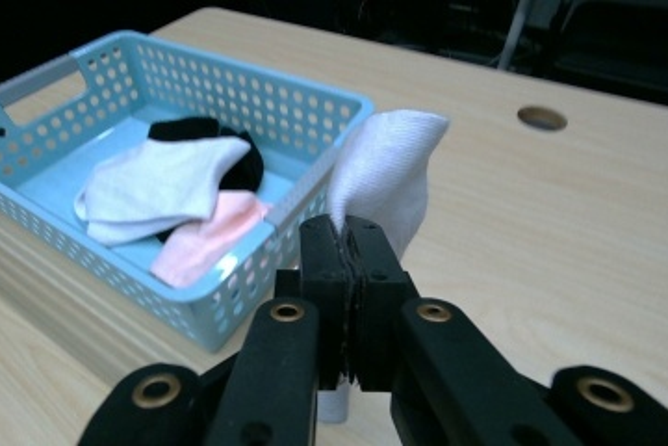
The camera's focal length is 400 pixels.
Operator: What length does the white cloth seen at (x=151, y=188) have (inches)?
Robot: 5.7 in
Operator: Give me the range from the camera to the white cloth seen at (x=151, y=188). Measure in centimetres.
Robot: 32.0 cm
